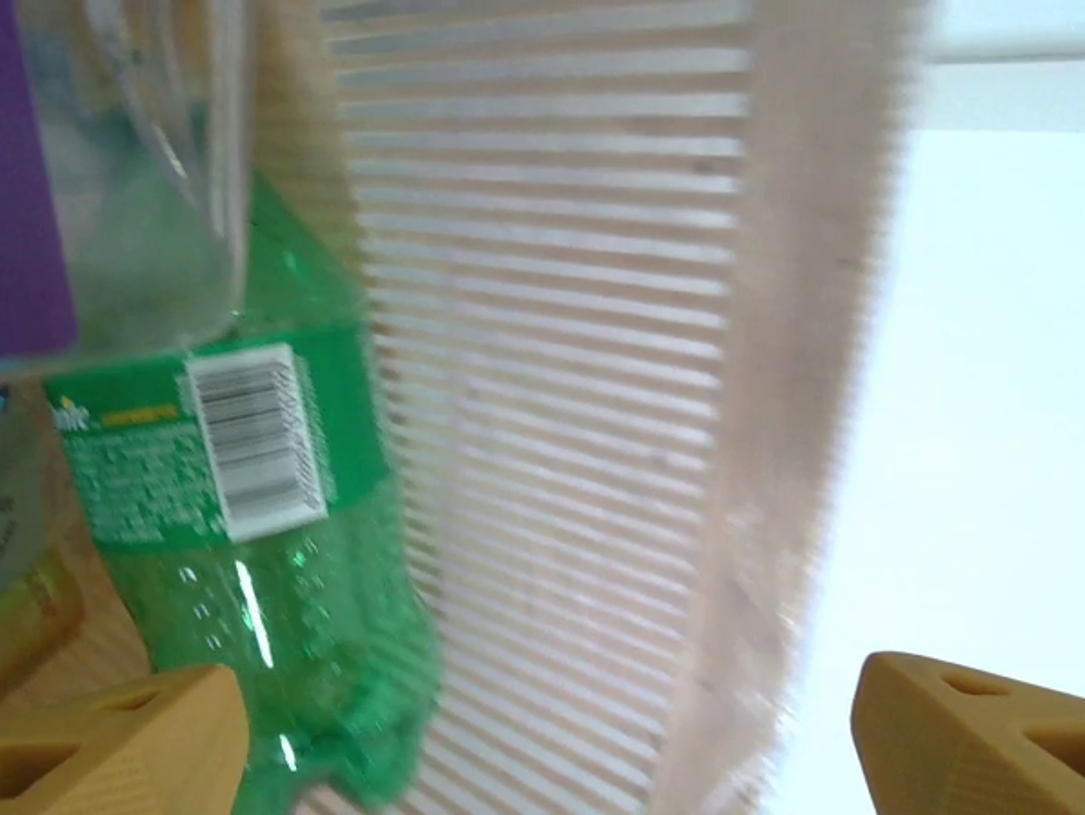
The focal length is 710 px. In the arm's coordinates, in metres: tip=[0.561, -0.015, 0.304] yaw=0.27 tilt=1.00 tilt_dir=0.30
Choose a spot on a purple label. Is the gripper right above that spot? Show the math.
Purple label: pixel (17, 299)
Where the gripper would land: (253, 549)
Offset right in the image ≈ -0.030 m
Offset up in the image ≈ 0.053 m
Image right, in the arm's axes = (cos(yaw), sin(yaw)) = (cos(0.27), sin(0.27)) = (0.964, 0.267)
Image up, in the arm's axes = (-sin(yaw), cos(yaw)) = (-0.267, 0.964)
Move = offset right × image right + offset up × image up = -0.030 × (0.964, 0.267) + 0.053 × (-0.267, 0.964) = (-0.043, 0.043) m
Target = tip + move = (0.561, -0.015) + (-0.043, 0.043) = (0.518, 0.028) m
Distance to move = √((-0.043)² + 0.043²) = 0.061 m
Lined up (within 0.02 m)? 0.061 ≥ 0.02, so no
